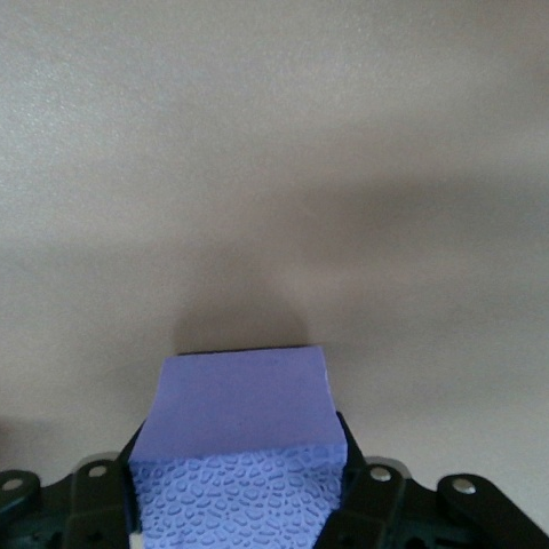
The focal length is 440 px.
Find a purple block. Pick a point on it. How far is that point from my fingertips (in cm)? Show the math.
Where the fingertips would meet: pixel (246, 447), depth ≈ 16.4 cm
Purple block: pixel (239, 456), depth ≈ 11.6 cm
Forward = object depth - fingertip depth = 11.6 - 16.4 = -4.8 cm
Right of the fingertips ≈ 0.1 cm
Down from the fingertips ≈ -1.5 cm
Distance = √(forward² + right² + down²) = √((-4.8)² + 0.1² + (-1.5)²) = 5.0 cm
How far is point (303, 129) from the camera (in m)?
0.153
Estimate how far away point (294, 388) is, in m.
0.144
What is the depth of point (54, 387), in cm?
17.1
